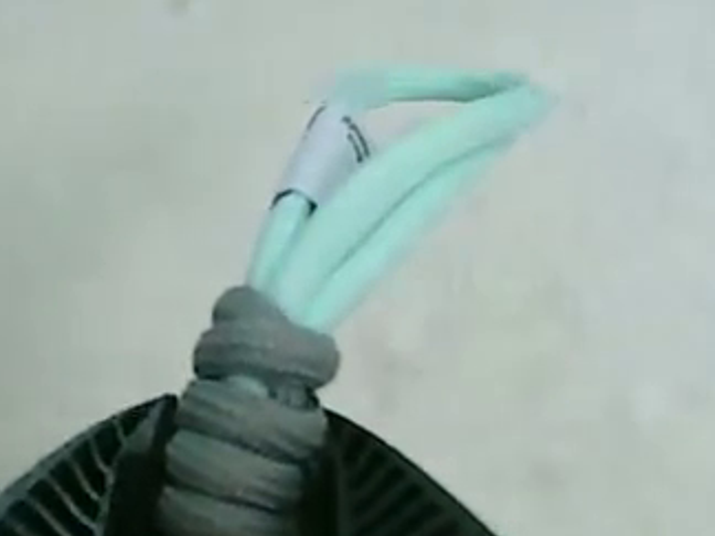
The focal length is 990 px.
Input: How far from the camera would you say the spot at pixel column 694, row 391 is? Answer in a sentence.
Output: It's about 12.6 inches away.
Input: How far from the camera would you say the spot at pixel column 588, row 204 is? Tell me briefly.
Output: Approximately 13.4 inches.
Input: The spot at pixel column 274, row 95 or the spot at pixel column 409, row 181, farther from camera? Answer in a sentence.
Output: The spot at pixel column 274, row 95 is further.
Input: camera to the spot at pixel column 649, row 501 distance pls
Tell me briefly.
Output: 12.2 inches or so.
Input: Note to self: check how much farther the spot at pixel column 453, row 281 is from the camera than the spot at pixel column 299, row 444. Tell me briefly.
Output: by 8.2 inches
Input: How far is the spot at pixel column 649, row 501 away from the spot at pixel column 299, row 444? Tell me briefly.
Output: Just about 8.3 inches.
